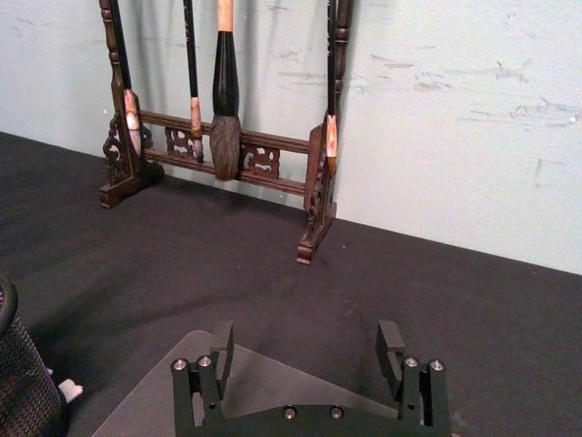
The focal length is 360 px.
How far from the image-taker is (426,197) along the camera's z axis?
375 millimetres

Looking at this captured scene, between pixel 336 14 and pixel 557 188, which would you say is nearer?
pixel 336 14

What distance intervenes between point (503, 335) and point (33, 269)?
414 millimetres

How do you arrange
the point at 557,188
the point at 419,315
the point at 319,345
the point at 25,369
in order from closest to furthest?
the point at 25,369
the point at 319,345
the point at 419,315
the point at 557,188

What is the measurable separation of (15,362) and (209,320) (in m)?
0.135

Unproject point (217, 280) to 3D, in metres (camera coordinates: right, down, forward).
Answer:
(-0.065, 0.057, 0.328)

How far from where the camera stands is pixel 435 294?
0.320 m

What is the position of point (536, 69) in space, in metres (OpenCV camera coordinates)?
(0.203, -0.123, 0.291)

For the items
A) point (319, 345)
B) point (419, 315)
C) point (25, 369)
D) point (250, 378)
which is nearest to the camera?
point (25, 369)

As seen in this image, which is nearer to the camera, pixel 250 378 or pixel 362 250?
pixel 250 378

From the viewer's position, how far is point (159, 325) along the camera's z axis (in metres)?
0.281

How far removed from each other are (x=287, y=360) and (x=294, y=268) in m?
0.105

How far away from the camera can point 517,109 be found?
30.8 cm

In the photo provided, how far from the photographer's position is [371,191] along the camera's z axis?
39.8 cm

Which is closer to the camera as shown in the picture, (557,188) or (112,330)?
(112,330)

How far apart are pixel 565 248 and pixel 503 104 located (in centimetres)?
15.4

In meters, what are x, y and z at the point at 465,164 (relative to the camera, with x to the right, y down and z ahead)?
(0.171, -0.053, 0.346)

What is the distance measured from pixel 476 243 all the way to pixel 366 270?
128 millimetres

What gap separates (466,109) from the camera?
0.324 metres

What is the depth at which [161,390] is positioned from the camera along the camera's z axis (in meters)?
0.233

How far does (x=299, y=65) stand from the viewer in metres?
0.369

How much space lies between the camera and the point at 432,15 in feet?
0.992

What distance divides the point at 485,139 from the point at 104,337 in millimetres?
365
